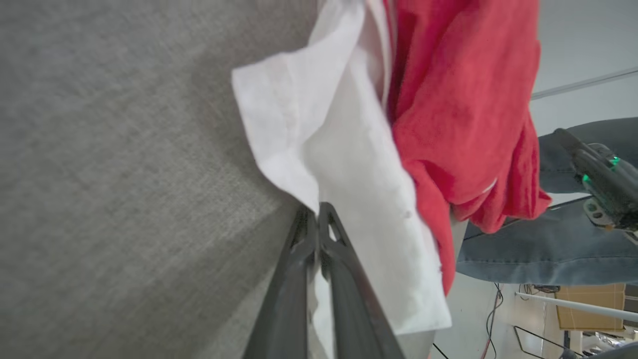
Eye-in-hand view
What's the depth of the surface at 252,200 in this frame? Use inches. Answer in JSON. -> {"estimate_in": 3.8}
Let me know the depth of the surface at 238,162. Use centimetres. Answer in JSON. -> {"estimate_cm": 9.3}
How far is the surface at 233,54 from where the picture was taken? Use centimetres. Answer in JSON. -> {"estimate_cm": 9.5}
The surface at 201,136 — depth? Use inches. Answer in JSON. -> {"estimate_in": 3.4}
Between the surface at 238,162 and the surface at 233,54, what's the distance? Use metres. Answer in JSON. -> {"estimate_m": 0.042}
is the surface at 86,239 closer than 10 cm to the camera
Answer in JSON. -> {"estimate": true}
